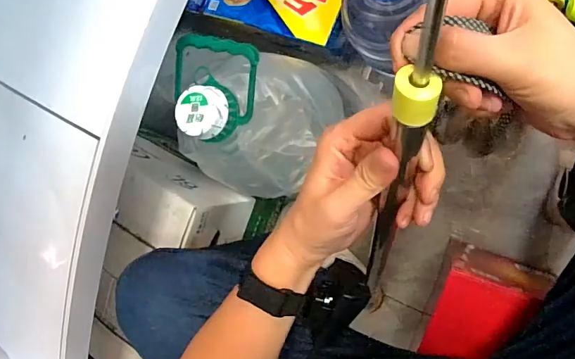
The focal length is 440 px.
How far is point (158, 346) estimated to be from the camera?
0.439 meters

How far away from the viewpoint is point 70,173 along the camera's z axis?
0.445m

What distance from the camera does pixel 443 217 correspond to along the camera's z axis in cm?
83.9

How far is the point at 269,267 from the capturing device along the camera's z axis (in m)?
0.349

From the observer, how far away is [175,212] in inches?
24.61

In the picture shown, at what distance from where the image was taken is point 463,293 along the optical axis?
536 mm

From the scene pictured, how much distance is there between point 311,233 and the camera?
31.4cm

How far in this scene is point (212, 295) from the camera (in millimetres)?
447

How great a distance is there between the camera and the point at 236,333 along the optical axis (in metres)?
0.347
